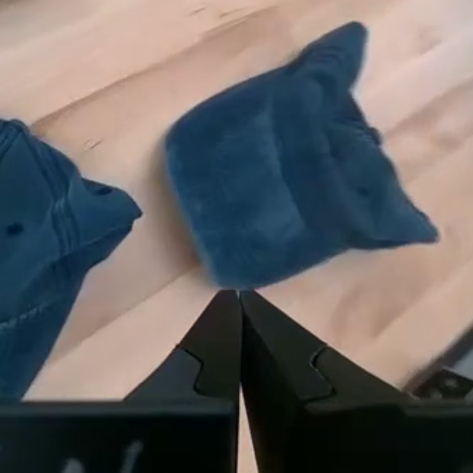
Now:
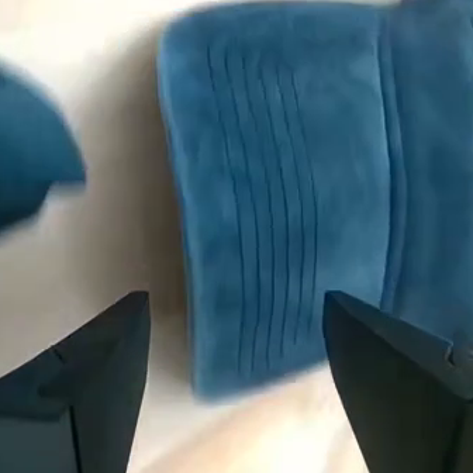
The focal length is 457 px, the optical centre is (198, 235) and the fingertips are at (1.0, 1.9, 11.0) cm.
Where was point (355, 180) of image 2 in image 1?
[261, 176]
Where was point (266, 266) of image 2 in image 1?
[222, 224]
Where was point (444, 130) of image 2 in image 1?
[300, 140]
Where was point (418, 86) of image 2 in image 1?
[287, 122]
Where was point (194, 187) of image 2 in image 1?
[184, 204]
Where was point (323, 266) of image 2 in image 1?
[255, 219]
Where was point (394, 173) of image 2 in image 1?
[283, 166]
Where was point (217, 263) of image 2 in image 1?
[199, 228]
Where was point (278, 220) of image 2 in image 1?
[221, 205]
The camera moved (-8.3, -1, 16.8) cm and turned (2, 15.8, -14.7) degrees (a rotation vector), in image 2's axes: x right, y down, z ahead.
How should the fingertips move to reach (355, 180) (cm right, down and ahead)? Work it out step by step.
In image 1: (261, 176)
Lens distortion: small
With the camera's turn undone = (261, 176) rotated by (-2, -15.8, 14.7) degrees = (146, 194)
Disparity in x = 146 − 355 = -209 px
Pixels from centre = 146 − 198 = -52 px
Depth = (focal length × move right − pixels from centre × move ahead) ÷ disparity = (457 × (-8.3) − (-52) × 16.8) ÷ (-209) = (-3793.1 − (-873.6)) ÷ (-209) = -2919.5 ÷ (-209) = 14.0 cm
Right of the camera = (x − centre x) × depth ÷ focal length = (355 − 198) × 14.0 ÷ 457 = 4.8 cm
Down from the camera = (y − centre y) × depth ÷ focal length = (180 − 235) × 14.0 ÷ 457 = -1.7 cm
Offset = (right, down, depth) − fingertips = (4.8, -1.7, 14.0) − (1.0, 1.9, 11.0) = (3.8, -3.6, 3.0) cm
Between the fingers? no
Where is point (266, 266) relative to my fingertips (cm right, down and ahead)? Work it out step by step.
In image 1: (222, 224)
Lens distortion: small
With the camera's turn undone = (222, 224) rotated by (-2, -15.8, 14.7) degrees = (96, 230)
Disparity in x = 96 − 266 = -170 px
Pixels from centre = 96 − 198 = -102 px
Depth = (focal length × move right − pixels from centre × move ahead) ÷ disparity = (457 × (-8.3) − (-102) × 16.8) ÷ (-170) = (-3793.1 − (-1713.6)) ÷ (-170) = -2079.5 ÷ (-170) = 12.2 cm
Right of the camera = (x − centre x) × depth ÷ focal length = (266 − 198) × 12.2 ÷ 457 = 1.8 cm
Down from the camera = (y − centre y) × depth ÷ focal length = (266 − 235) × 12.2 ÷ 457 = 0.8 cm
Offset = (right, down, depth) − fingertips = (1.8, 0.8, 12.2) − (1.0, 1.9, 11.0) = (0.8, -1.1, 1.2) cm
Between the fingers? no
